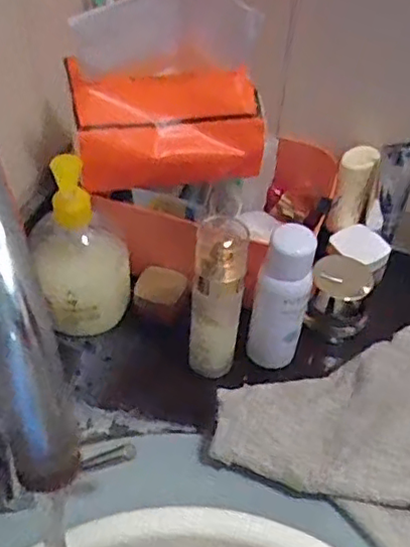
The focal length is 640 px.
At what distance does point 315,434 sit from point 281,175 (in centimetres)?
30.9

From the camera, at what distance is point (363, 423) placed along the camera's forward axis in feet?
1.67

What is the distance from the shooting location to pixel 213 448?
0.47 meters

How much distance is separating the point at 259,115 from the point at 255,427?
0.25m

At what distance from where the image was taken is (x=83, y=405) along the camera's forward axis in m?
0.53

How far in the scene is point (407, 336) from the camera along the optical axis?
0.57 metres

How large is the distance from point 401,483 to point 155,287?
26.8cm

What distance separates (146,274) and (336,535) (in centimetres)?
27.9

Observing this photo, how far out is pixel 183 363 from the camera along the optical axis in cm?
58.1

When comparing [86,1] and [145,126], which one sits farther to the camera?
[86,1]

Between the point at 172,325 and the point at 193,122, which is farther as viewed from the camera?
the point at 172,325

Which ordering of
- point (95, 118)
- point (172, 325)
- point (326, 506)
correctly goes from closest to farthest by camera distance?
point (326, 506), point (95, 118), point (172, 325)

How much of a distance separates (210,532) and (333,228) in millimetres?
345

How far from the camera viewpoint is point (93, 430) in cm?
52.4

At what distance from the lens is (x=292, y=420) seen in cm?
49.8

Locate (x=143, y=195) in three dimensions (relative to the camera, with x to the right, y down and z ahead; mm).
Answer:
(-53, -67, 557)

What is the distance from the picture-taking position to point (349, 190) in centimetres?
63.7

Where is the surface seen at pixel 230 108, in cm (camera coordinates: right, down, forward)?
(2.1, -13.7, 53.4)

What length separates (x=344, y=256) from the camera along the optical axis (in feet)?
2.03

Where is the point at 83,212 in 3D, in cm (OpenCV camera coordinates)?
(-9.9, -5.0, 52.5)

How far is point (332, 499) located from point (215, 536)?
92 millimetres

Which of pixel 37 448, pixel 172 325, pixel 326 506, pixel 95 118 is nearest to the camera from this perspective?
pixel 37 448
